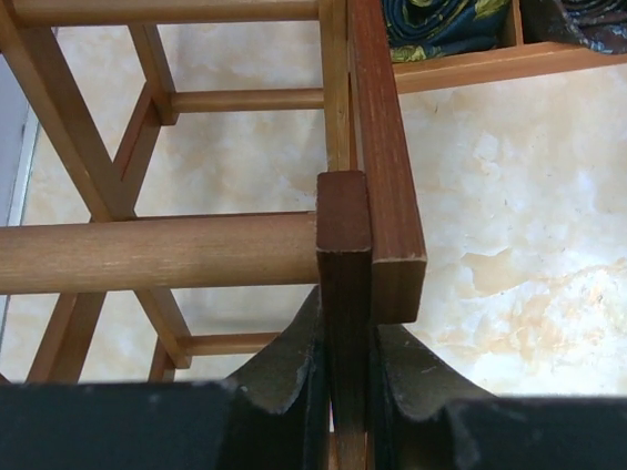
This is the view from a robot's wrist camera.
Along the optical axis, pixel [11, 132] is offset behind pixel [491, 224] by 6.4 cm.
In camera coordinates, pixel [418, 328] has a depth of 31.0 cm.
Of the two, pixel [201, 181] and pixel [565, 70], the one nearest the camera is pixel [565, 70].
Seen from the camera, pixel [184, 144] lies at a depth of 33.0 cm.
